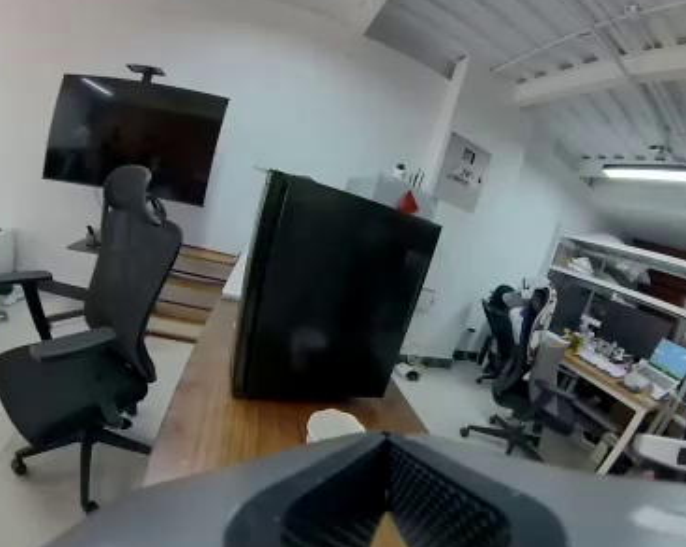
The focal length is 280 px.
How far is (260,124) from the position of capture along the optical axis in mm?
1956

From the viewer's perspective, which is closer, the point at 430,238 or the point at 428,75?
the point at 430,238

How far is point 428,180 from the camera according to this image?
2228 millimetres

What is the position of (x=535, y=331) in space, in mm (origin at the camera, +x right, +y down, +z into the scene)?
(1130, 330, 1412)

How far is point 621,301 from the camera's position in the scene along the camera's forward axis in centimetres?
180.0

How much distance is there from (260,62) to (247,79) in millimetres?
164

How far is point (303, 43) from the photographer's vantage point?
187.3cm

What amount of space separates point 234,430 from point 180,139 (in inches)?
68.86

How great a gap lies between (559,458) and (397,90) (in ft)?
10.50

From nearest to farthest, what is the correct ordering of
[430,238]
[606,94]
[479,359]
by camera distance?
1. [430,238]
2. [606,94]
3. [479,359]

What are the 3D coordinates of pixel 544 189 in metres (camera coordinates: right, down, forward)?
(2.245, -1.003, 2.680)

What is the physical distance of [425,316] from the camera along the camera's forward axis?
8.087 ft

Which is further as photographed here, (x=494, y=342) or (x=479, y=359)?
(x=479, y=359)

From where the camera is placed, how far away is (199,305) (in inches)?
81.87

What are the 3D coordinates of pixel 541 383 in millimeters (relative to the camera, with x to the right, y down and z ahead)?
(1091, 603, 1263)

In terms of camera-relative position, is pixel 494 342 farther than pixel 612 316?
Yes

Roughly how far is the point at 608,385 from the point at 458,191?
1.89 m

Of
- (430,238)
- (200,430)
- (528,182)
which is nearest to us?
(200,430)

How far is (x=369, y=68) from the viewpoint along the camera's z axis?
2027 millimetres

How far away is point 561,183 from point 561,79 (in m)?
1.50

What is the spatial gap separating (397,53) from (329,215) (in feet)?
7.76

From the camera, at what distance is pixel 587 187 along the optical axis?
2.87 m

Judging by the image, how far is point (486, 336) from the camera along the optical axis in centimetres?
294.2
